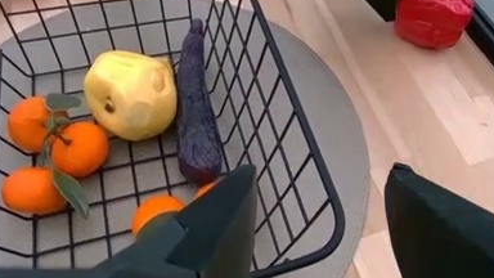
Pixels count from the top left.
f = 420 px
To back off from the yellow fruit at <130, 93>, should the gripper slide right or left? Right.
In this view, is the dark purple vegetable at <196, 108> located to the left of the fingertips? Yes.
